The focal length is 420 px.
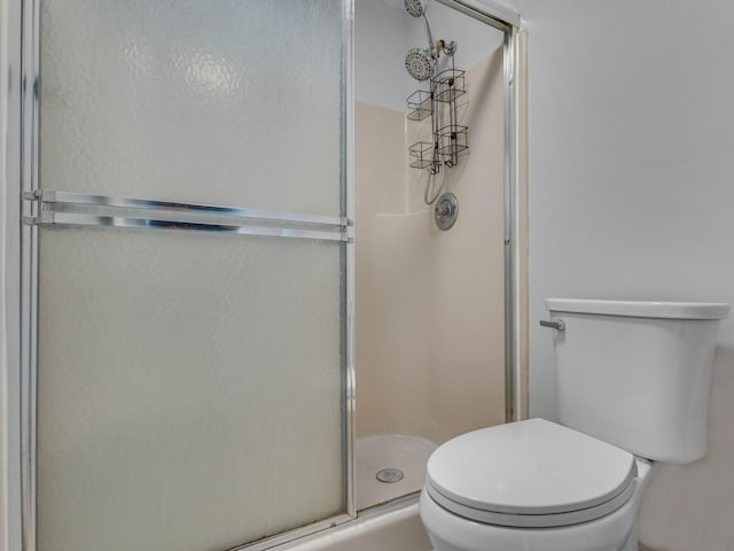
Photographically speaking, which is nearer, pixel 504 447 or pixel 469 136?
pixel 504 447

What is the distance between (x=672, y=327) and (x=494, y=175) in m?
0.86

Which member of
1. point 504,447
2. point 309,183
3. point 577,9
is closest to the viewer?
point 504,447

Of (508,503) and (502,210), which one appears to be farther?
(502,210)

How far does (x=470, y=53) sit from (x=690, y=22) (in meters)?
0.81

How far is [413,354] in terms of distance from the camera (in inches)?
79.0

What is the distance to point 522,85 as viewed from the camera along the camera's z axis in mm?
1548

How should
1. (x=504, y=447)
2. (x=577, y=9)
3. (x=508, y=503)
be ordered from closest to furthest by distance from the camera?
(x=508, y=503)
(x=504, y=447)
(x=577, y=9)

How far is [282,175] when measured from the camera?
3.62 ft

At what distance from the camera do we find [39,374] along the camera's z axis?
0.84 m

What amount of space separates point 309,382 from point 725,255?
1.08 meters

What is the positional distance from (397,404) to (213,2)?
168cm

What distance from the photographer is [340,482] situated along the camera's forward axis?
118cm

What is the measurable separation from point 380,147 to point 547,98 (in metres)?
0.77

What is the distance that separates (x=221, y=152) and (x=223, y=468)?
763 mm

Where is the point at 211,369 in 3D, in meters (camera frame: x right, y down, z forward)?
(-0.37, 0.22, 1.01)

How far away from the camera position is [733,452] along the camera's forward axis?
3.32 feet

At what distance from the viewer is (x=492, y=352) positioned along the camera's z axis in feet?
5.35

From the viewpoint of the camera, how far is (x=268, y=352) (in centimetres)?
109

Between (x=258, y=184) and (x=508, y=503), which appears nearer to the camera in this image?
(x=508, y=503)

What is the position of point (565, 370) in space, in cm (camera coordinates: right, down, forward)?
(56, 27, 120)

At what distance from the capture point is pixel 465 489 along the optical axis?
800 mm

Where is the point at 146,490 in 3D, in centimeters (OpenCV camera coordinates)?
(-49, 48, 94)
